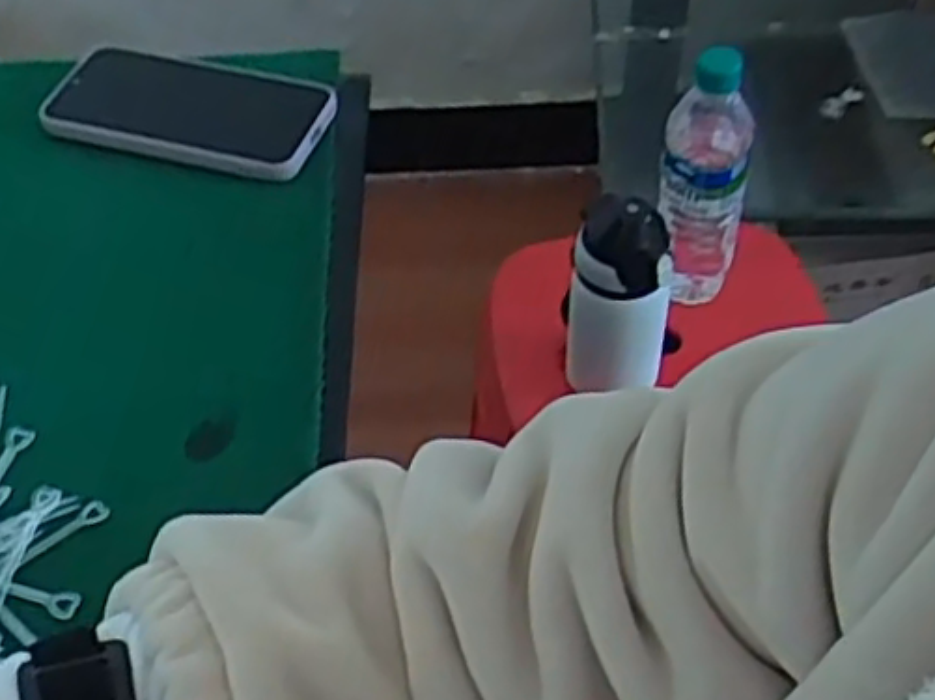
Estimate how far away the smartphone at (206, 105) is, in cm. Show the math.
Edge pixels: (55, 86), (322, 138)
Actual size across the line of sight ≈ 15.5 cm
Size in pixels = √((322 − 55)² + (138 − 86)²) = 272 px
Focal length ≈ 1140 px
Depth = focal length × actual size / size in pixels = 1140 × 15.5 / 272 = 65.0 cm
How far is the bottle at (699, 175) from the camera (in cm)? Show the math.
Edge pixels: (722, 46), (685, 305)
Actual size across the line of sight ≈ 20.3 cm
Size in pixels = √((722 − 685)² + (305 − 46)²) = 262 px
Depth = focal length × actual size / size in pixels = 1140 × 20.3 / 262 = 88.3 cm
